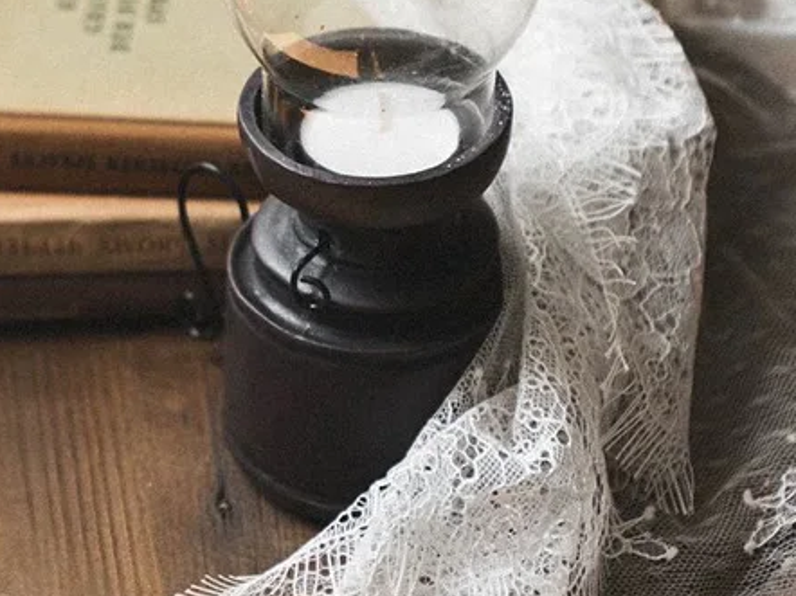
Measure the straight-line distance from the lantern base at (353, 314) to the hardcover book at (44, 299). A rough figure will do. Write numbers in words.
one hundred twenty millimetres
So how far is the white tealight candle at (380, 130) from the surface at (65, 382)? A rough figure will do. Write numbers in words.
one hundred twenty-eight millimetres
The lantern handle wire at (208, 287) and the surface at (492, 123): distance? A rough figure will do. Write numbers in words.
one hundred ten millimetres
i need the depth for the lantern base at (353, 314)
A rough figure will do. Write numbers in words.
seven hundred millimetres
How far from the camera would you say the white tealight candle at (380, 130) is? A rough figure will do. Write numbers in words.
six hundred ninety-four millimetres
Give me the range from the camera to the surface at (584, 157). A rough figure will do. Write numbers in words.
seven hundred twenty-six millimetres
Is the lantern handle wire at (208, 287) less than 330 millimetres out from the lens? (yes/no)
no
